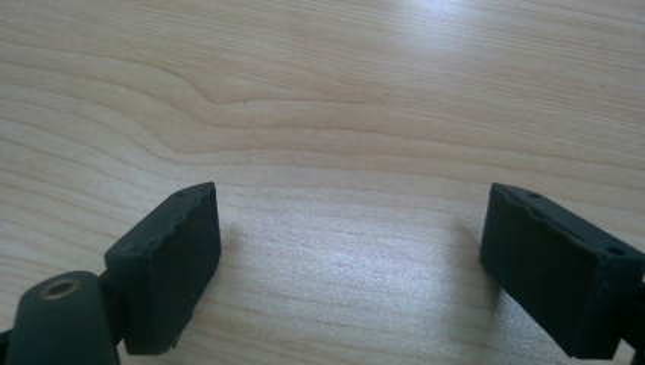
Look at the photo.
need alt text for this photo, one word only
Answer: Gripper
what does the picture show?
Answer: Two dark gripper fingers stand open over a bare, pale wood-grain surface with some light reflecting off it.
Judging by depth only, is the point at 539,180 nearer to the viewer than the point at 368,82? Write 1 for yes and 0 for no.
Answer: 1
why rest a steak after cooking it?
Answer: Resting helps the meat hold on to its juices when you cut it.
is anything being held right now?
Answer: No, the space between the two fingers is empty.
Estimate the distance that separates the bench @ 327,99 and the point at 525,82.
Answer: That's roughly 8.2 centimetres.
